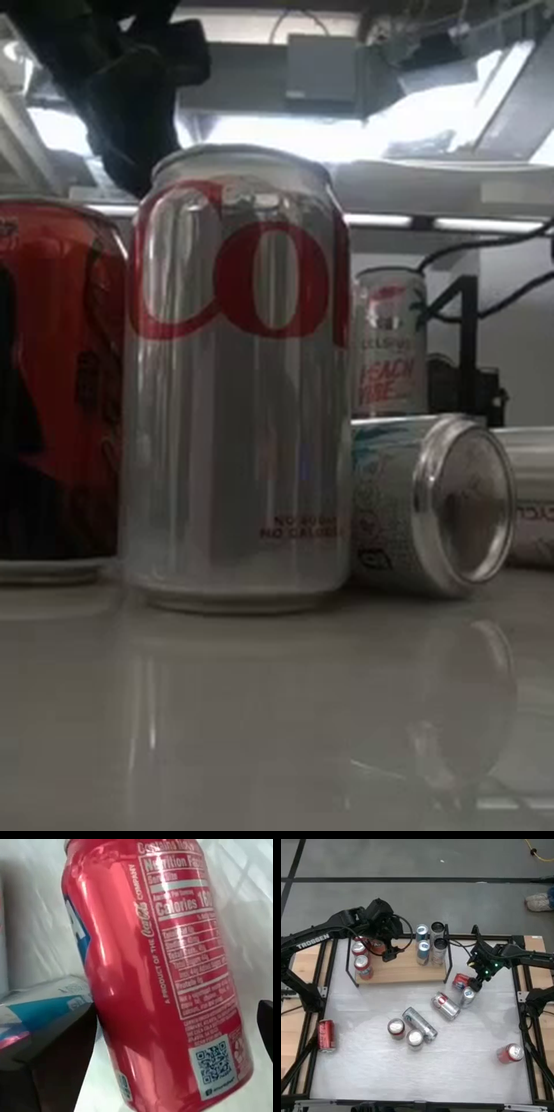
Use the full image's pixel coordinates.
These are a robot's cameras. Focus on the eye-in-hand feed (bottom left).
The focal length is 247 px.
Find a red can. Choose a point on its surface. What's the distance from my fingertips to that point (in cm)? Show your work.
Where the fingertips would meet: at (178, 1017), depth ≈ 10.9 cm
Red can: at (155, 969), depth ≈ 8.7 cm
Forward = object depth − fingertip depth = 8.7 − 10.9 = -2.2 cm
Right of the fingertips ≈ -1.0 cm
Down from the fingertips ≈ -2.1 cm
Straight-line distance = √(forward² + right² + down²) = √((-2.2)² + (-1.0)² + (-2.1)²) = 3.2 cm
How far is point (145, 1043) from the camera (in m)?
0.090
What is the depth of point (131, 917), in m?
0.085
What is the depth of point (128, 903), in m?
0.085
